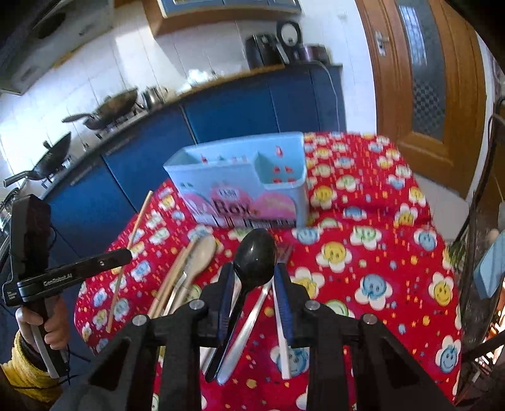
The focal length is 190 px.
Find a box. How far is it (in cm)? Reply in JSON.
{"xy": [243, 177], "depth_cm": 21.4}
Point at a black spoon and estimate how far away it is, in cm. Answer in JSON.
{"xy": [255, 256], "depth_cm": 11.7}
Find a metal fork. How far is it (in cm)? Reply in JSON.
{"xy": [252, 313], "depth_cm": 17.5}
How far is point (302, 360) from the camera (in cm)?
12.8
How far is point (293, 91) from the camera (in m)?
0.924
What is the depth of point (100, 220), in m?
0.637
